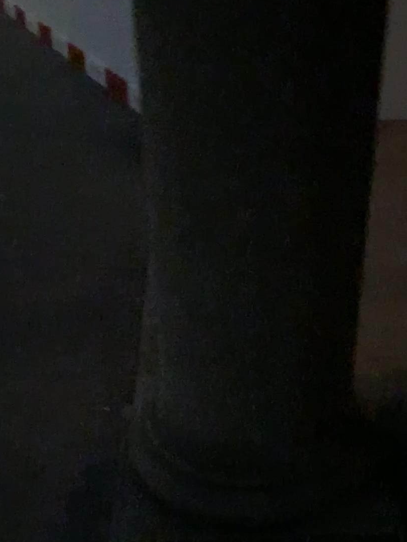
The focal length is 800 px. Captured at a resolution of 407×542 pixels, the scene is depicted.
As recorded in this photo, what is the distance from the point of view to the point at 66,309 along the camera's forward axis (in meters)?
3.00

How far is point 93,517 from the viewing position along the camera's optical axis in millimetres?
2007

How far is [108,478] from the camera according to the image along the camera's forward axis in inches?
83.7

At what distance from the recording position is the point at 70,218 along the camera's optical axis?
376 centimetres

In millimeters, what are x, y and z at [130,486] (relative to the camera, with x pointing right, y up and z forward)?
(-156, -462, 1691)

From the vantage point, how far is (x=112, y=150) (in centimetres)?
467

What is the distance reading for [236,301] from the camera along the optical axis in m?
1.41

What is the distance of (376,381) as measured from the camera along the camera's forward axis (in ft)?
6.66

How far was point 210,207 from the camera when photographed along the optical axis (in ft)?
4.39

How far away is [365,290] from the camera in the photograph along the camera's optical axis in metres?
2.62

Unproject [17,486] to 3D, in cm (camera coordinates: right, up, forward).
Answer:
(-50, -58, 214)
